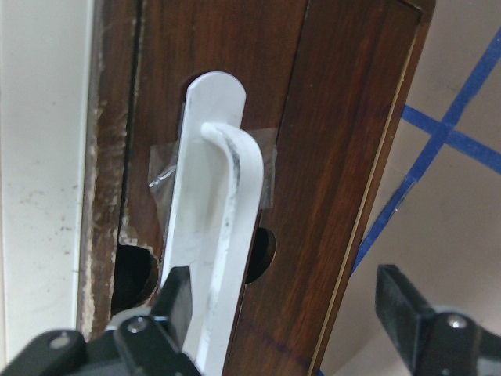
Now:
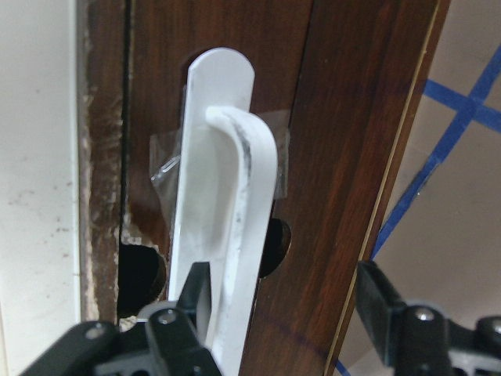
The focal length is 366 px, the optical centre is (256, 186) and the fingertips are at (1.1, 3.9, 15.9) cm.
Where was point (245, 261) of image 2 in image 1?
[232, 262]
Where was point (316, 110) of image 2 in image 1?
[302, 129]
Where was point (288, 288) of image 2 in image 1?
[272, 295]
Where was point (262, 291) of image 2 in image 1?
[247, 296]
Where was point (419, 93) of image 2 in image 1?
[398, 117]
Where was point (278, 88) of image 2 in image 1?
[267, 109]
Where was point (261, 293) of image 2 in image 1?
[247, 298]
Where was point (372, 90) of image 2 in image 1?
[353, 113]
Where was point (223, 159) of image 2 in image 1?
[215, 170]
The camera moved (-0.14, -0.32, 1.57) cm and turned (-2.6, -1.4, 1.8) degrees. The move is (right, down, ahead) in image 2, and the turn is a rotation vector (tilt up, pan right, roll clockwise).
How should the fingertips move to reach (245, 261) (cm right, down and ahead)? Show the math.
Same point in image 1: (232, 262)
Lens distortion: small
Corrected for the turn = (232, 262) rotated by (2.6, 1.4, -1.8) degrees = (243, 245)
Disparity in y = 245 - 261 = -16 px
Pixels from centre = 245 - 186 = 59 px
Depth = (focal length * move down - pixels from centre * move ahead) / disparity = (366 * (-0.32) - 59 * 1.57) / (-16) = (-117.12 - 92.63) / (-16) = -209.75 / (-16) = 13.1 cm
Right of the camera = (x - centre x) * depth / focal length = (245 - 256) * 13.1 / 366 = -0.4 cm
Down from the camera = (y - centre y) * depth / focal length = (261 - 186) * 13.1 / 366 = 2.7 cm
Offset = (right, down, depth) - fingertips = (-0.4, 2.7, 13.1) - (1.1, 3.9, 15.9) = (-1.5, -1.2, -2.8) cm
Would the fingertips close on that exact spot? maybe
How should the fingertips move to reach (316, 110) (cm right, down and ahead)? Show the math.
Same point in image 1: (302, 129)
Lens distortion: small
Corrected for the turn = (302, 129) rotated by (2.6, 1.4, -1.8) degrees = (309, 110)
Disparity in x = 309 - 316 = -7 px, too small to triangulate
Estimated depth: about 18.3 cm
Right of the camera = (x - centre x) * depth / focal length = (316 - 256) * 18.3 / 366 = 3.0 cm
Down from the camera = (y - centre y) * depth / focal length = (110 - 186) * 18.3 / 366 = -3.8 cm
Offset = (right, down, depth) - fingertips = (3.0, -3.8, 18.3) - (1.1, 3.9, 15.9) = (1.9, -7.7, 2.4) cm
Would the fingertips close on that exact spot? no
